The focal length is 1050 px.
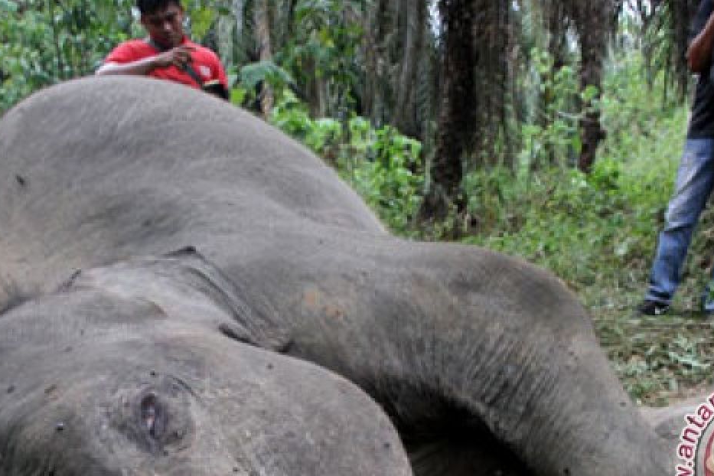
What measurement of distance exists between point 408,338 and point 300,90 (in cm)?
1181

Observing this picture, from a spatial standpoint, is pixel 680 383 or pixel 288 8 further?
pixel 288 8

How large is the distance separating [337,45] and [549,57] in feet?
9.51

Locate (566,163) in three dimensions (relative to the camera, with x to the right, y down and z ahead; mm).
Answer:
(2121, -755, 10530)

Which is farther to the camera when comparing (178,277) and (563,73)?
(563,73)

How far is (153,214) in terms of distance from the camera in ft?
10.0

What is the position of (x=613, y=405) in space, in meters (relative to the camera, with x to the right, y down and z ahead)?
(0.62, 0.40, 2.50)

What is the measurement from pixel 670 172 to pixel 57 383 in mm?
8333

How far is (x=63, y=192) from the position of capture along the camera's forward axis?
3239mm

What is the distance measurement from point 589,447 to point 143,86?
200 centimetres

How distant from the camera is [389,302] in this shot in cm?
261

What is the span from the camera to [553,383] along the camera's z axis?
8.26ft

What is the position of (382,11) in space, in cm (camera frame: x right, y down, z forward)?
(22, -198, 917)

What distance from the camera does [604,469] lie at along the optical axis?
94.8 inches

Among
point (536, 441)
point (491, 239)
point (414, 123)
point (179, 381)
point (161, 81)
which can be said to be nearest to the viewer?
point (179, 381)

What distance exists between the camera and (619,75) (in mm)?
19373

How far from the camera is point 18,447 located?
6.35 ft

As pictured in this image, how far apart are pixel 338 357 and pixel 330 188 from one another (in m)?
0.85

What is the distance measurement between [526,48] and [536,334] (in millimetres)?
10243

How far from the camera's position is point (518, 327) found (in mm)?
2565

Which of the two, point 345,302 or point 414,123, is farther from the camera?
point 414,123

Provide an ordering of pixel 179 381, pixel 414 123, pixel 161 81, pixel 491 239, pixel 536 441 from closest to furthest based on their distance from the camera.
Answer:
pixel 179 381
pixel 536 441
pixel 161 81
pixel 491 239
pixel 414 123

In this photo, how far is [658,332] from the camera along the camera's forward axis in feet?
14.9
